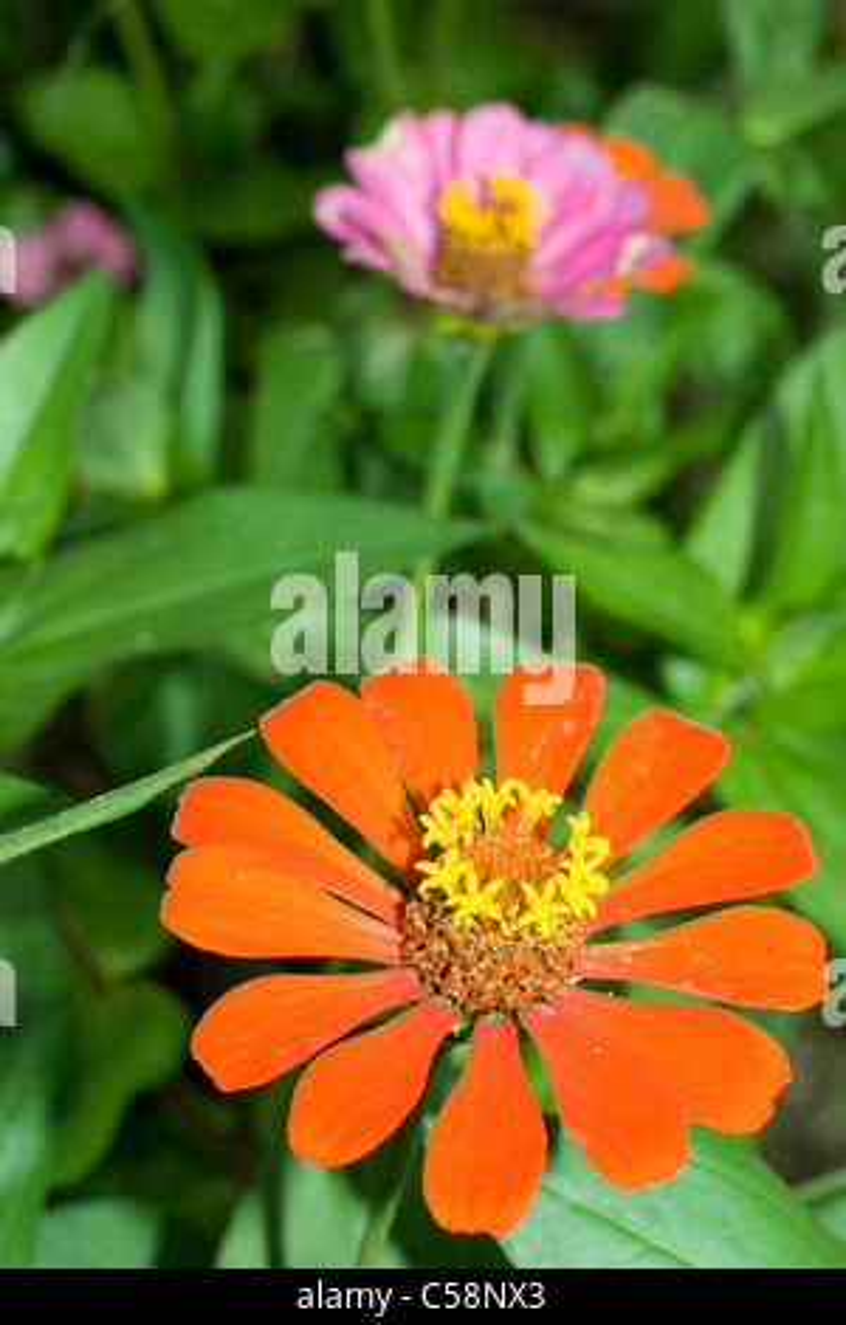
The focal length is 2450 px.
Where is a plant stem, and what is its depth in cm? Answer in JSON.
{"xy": [446, 460], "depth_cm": 32.7}
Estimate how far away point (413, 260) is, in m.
0.33
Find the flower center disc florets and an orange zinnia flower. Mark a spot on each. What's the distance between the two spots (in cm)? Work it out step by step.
Flower center disc florets: at (500, 897), depth ≈ 25.5 cm
Orange zinnia flower: at (492, 931), depth ≈ 25.0 cm
Offset across the image ≈ 0.3 cm
Depth offset = 25.5 − 25.0 = 0.5 cm
Total distance = √(offset across the image² + depth offset²) = √(0.3² + 0.5²) = 0.6 cm
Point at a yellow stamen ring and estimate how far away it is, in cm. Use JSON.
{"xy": [509, 858], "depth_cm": 25.6}
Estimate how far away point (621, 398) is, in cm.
42.3
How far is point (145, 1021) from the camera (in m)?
0.38
